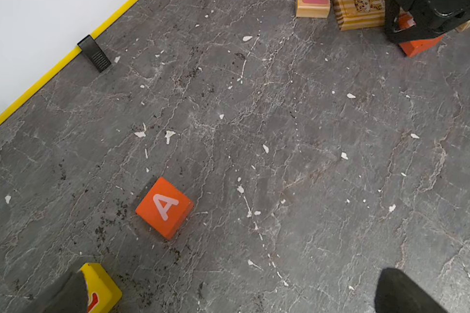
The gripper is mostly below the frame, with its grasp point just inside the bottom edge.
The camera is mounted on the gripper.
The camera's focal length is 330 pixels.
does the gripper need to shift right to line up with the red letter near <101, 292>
No

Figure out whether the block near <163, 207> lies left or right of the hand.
Left

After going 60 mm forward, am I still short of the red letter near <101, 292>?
Yes

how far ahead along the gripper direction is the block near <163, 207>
118 mm

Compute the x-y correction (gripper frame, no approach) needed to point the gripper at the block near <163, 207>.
Left 48 mm; down 78 mm

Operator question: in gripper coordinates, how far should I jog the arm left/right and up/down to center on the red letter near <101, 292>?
Left 84 mm; down 107 mm

